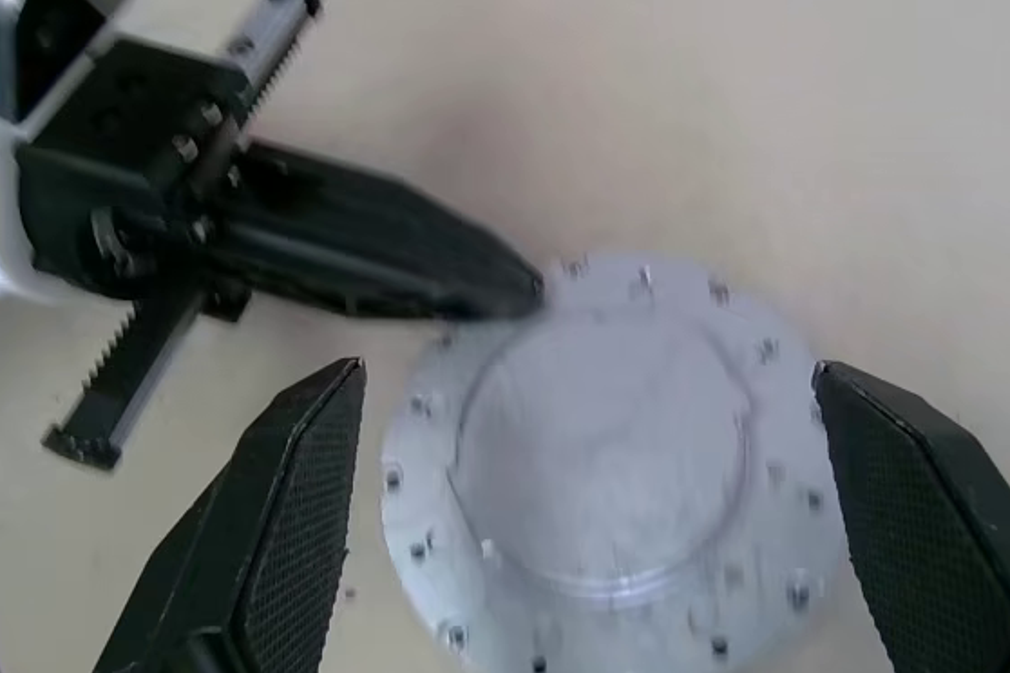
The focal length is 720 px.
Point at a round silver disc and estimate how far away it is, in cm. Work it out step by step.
Position in the image: (614, 518)
Opposite edges: (513, 324), (734, 670)
Apparent size = √((734 - 513)² + (670 - 324)²) = 411 px
Actual size ≈ 7.7 cm
Depth = focal length · actual size / apparent size = 720 · 7.7 / 411 = 13.5 cm
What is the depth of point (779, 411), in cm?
13.7
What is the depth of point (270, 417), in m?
0.083
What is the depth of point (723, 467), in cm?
13.3
